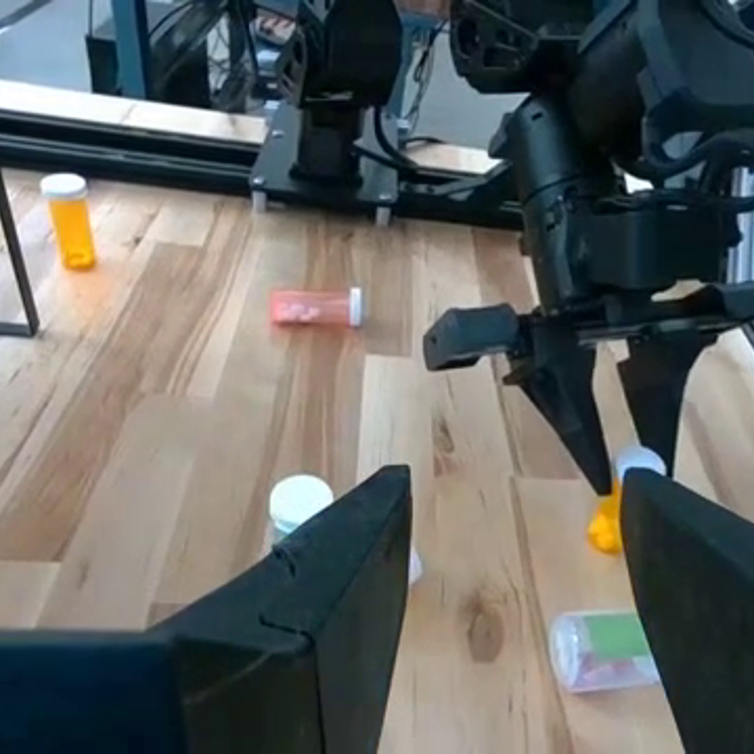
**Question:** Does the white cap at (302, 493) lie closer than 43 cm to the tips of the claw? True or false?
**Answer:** true

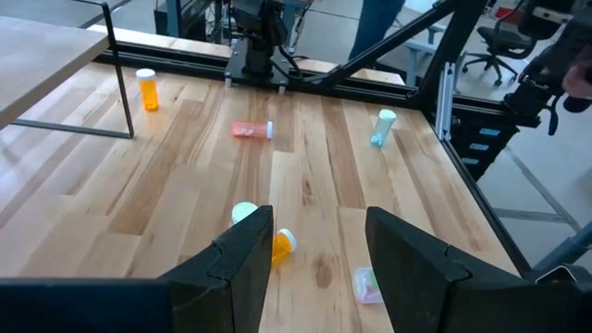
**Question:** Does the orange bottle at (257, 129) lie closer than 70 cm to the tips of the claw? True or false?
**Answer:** true

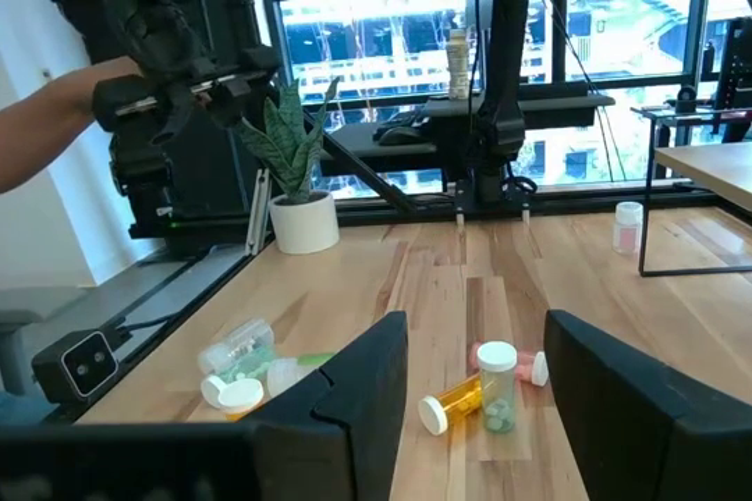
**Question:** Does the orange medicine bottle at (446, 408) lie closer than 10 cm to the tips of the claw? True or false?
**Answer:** false

